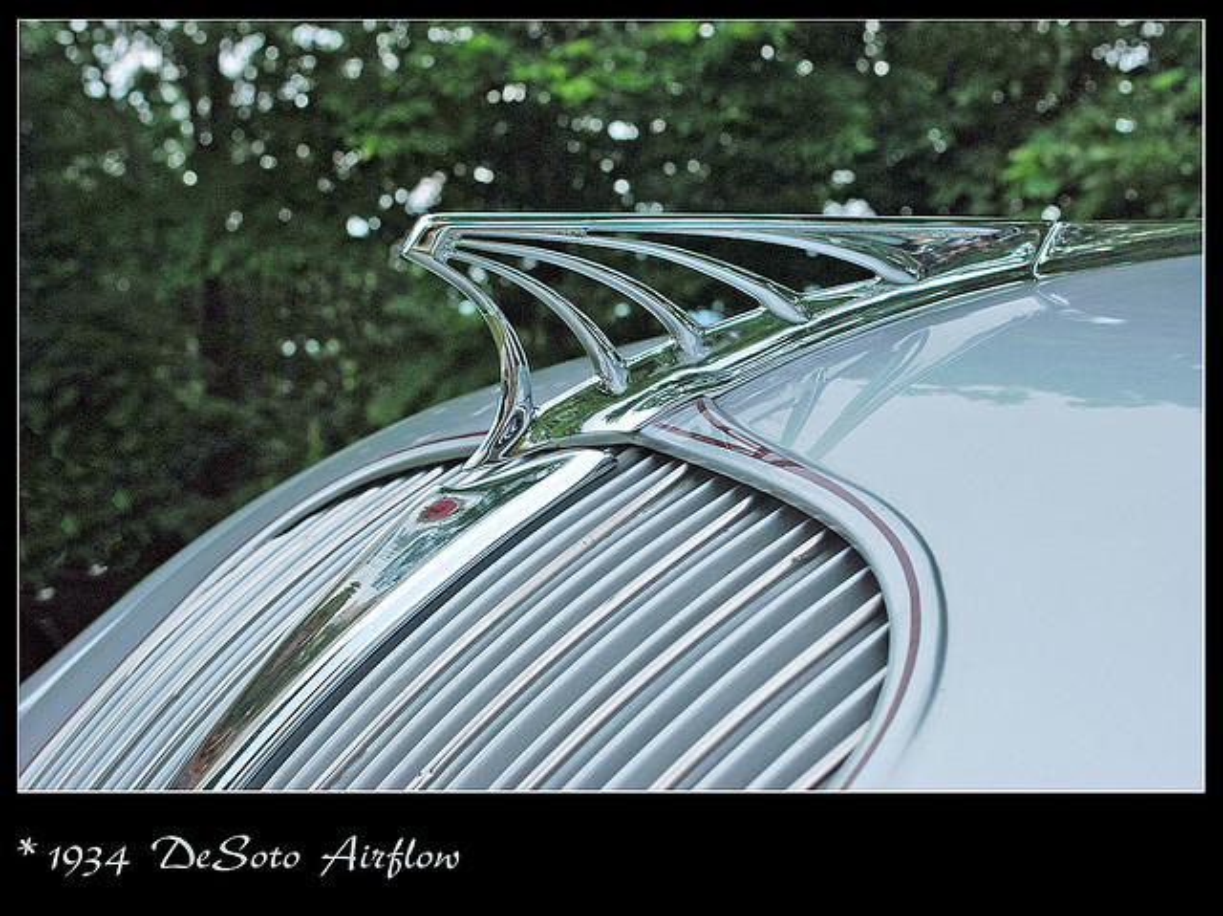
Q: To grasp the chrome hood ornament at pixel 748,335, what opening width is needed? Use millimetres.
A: 95
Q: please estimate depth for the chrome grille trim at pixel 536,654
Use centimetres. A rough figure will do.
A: 90
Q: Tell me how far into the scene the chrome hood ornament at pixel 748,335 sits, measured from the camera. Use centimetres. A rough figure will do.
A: 105
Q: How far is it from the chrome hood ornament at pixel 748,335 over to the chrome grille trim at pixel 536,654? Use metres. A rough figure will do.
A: 0.26
